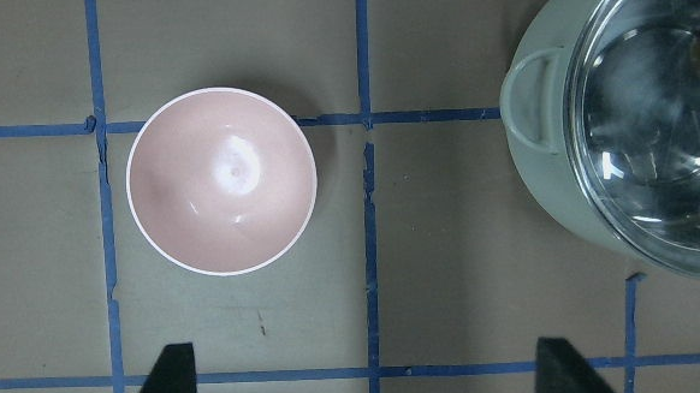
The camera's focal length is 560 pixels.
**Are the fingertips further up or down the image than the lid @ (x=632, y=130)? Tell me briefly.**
In the image, the fingertips appear further down.

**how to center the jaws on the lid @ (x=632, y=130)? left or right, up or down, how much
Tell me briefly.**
Roughly 238 millimeters to the right and 47 millimeters up.

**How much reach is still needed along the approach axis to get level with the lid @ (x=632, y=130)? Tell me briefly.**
Roughly 290 millimeters ahead of the tips.

